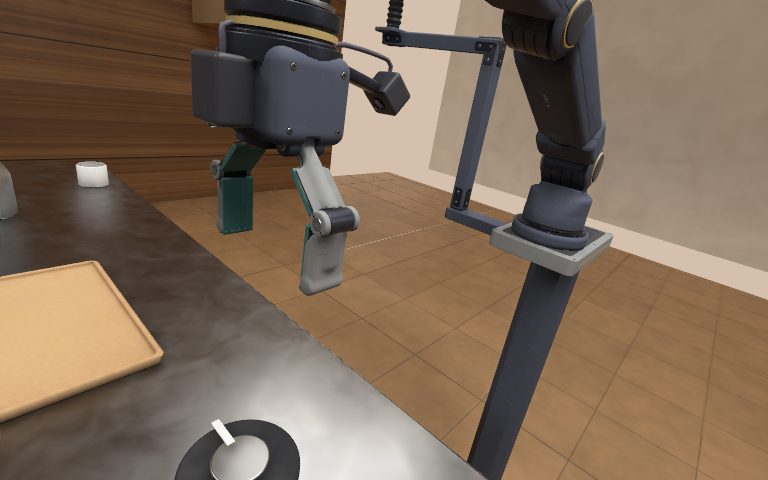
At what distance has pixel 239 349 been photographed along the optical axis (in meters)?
0.541

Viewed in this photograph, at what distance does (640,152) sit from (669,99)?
24.48 inches

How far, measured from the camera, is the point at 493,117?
5.758 metres

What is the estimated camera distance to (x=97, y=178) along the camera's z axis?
1.039 m

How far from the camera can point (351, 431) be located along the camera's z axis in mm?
442

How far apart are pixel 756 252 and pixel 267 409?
548.4cm

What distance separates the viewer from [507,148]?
18.696 ft

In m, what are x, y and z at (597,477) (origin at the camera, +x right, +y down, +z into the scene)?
(0.785, 0.874, 1.402)

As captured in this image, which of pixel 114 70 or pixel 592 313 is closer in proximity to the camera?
pixel 592 313

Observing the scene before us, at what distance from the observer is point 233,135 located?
359.5cm

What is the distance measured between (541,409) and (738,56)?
4.519 meters

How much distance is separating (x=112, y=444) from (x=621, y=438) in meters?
1.859

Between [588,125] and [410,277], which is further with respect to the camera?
[410,277]

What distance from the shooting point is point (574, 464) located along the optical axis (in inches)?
56.69

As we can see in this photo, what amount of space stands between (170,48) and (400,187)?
116.95 inches

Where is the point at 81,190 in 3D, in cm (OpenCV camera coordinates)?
(-80.9, -13.2, 102.0)

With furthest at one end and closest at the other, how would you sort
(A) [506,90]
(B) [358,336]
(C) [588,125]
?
(A) [506,90], (B) [358,336], (C) [588,125]

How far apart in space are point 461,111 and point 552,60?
6067 mm

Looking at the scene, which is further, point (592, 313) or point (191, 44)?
point (191, 44)

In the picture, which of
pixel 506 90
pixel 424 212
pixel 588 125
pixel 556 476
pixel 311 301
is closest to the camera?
pixel 588 125

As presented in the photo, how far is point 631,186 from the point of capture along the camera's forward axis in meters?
4.728

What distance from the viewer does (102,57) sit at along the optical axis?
8.871 ft

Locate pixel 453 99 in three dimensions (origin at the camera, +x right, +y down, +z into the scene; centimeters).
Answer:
(112.2, -226.8, 615.3)
